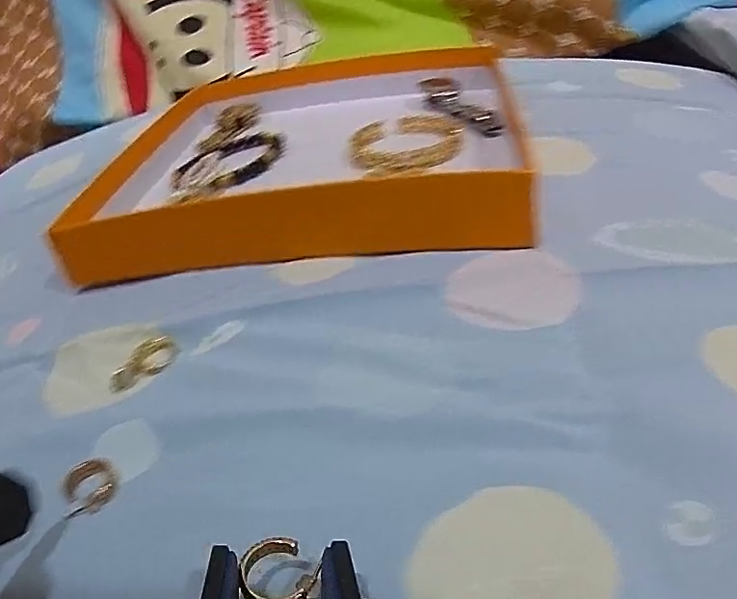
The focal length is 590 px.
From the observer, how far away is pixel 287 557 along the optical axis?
0.428 feet

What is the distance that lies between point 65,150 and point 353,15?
0.938 ft

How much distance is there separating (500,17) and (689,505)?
470 mm

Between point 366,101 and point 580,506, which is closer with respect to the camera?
point 580,506

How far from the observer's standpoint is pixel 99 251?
0.240 metres

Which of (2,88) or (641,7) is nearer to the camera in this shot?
(641,7)

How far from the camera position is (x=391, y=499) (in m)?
0.142

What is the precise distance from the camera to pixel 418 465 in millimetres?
148

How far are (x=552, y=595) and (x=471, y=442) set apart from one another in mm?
48

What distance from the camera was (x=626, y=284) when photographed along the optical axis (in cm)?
19.5

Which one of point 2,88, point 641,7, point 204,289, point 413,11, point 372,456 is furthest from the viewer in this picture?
point 2,88

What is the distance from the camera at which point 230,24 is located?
516 millimetres

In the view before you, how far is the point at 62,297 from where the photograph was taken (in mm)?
256

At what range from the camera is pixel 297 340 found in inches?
7.73

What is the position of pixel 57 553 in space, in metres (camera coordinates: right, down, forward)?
(-0.088, 0.070, 0.142)

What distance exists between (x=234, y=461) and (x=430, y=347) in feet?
0.225

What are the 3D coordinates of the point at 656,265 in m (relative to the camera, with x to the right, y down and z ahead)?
(0.106, -0.017, 0.202)

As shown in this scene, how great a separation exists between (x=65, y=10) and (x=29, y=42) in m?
0.071

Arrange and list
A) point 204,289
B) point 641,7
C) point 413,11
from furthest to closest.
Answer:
1. point 413,11
2. point 641,7
3. point 204,289

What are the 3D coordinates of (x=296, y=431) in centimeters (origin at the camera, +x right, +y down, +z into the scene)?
(-2.0, 3.7, 16.5)

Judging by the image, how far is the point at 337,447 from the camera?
15.8 cm

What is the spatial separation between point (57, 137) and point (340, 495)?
55.2 centimetres

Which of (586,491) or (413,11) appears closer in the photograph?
(586,491)
